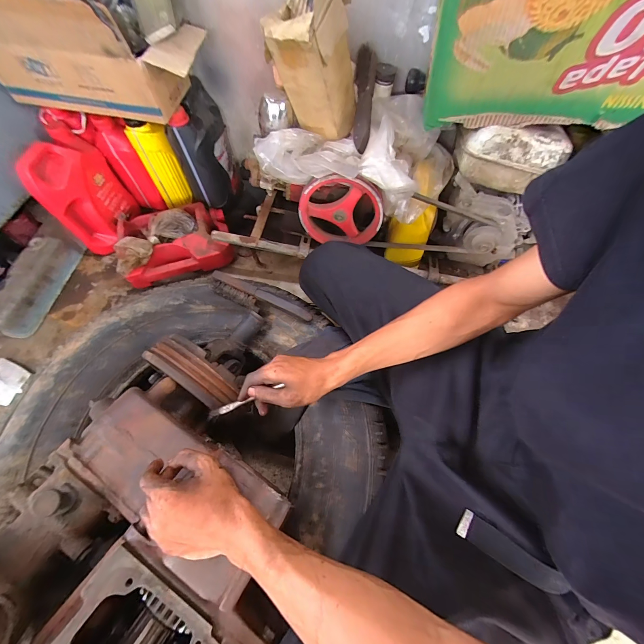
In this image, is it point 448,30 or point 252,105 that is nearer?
point 448,30

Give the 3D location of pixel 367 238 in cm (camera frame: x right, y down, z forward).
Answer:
(10.8, -20.0, 68.7)

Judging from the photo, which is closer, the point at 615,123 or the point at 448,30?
the point at 448,30

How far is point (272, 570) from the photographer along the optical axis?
0.852 feet

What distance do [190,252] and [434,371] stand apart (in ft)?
2.22

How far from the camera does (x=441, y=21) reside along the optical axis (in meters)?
0.41

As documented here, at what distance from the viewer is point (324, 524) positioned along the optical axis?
0.42 meters

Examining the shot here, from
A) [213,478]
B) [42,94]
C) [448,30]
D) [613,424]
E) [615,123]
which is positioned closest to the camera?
[613,424]

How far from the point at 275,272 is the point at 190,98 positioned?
1.491 feet

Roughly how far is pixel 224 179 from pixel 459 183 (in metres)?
0.64

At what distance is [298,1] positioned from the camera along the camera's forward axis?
1.574 ft

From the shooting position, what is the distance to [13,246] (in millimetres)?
826

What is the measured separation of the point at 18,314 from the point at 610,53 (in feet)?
4.14

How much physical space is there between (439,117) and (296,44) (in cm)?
27.1

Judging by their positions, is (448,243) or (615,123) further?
(448,243)

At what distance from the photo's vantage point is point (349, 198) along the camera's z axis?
1.983 ft

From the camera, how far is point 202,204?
2.712ft

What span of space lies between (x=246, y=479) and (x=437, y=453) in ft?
0.81

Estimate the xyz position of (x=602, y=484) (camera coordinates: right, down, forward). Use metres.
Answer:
(0.216, 0.125, 0.222)

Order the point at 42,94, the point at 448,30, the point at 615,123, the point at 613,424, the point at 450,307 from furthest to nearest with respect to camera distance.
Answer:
the point at 42,94 > the point at 615,123 > the point at 448,30 > the point at 450,307 > the point at 613,424

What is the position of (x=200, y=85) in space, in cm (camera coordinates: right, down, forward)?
(-31.8, -61.9, 75.6)

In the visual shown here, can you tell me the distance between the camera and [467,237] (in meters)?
0.66

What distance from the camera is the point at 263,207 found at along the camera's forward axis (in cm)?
79.9
